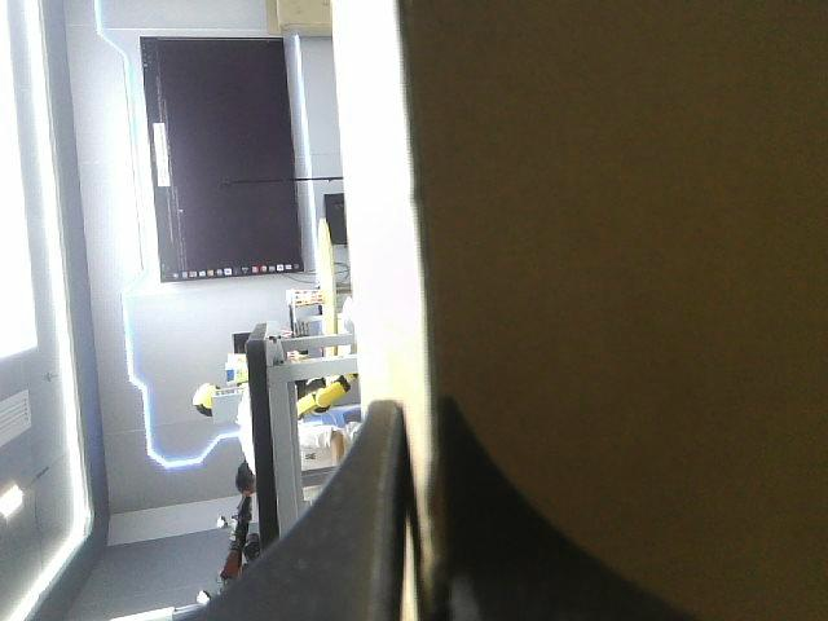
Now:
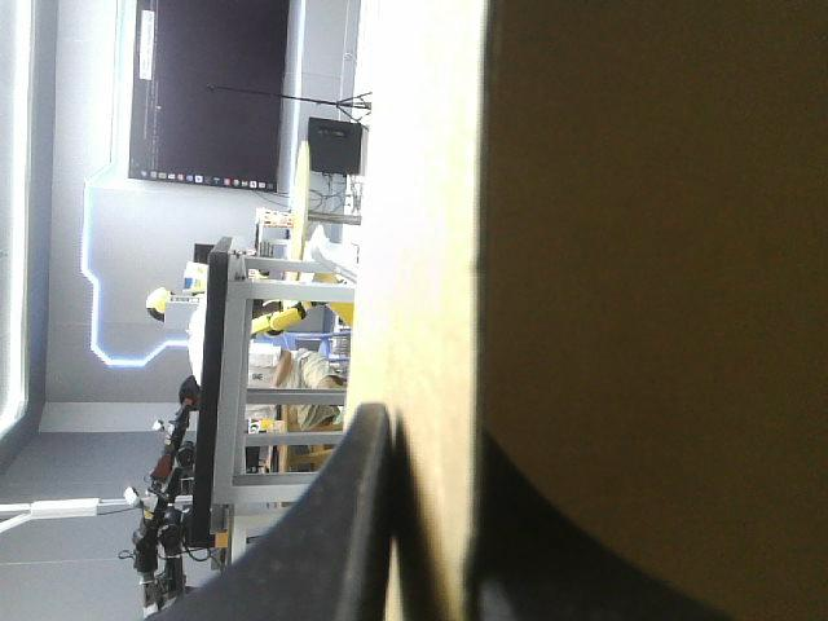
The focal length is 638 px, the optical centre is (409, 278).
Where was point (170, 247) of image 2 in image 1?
[209, 342]
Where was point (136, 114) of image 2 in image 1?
[161, 221]
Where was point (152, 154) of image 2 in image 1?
[180, 256]
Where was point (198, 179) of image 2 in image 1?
[228, 271]
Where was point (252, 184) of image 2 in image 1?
[279, 267]
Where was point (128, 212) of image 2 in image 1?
[166, 315]
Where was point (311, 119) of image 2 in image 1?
[326, 196]
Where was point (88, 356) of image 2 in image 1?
[146, 462]
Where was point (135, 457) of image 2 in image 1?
[203, 558]
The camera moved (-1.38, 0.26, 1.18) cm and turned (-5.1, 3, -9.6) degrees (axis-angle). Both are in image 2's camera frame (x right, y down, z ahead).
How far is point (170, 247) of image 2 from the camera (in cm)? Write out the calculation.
Match in image 1: (209, 342)
Lens distortion: small
Corrected for the turn = (209, 342) rotated by (5.1, -3, 9.6) degrees = (169, 248)
Disparity in x = 169 - 170 = -1 px, too small to triangulate
Depth ≈ 503.4 cm
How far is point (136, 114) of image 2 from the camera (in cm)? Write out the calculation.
Match in image 1: (161, 221)
Lens distortion: small
Corrected for the turn = (161, 221) rotated by (5.1, -3, 9.6) degrees = (136, 116)
Disparity in y = 116 - 114 = 2 px, too small to triangulate
Depth ≈ 480.8 cm
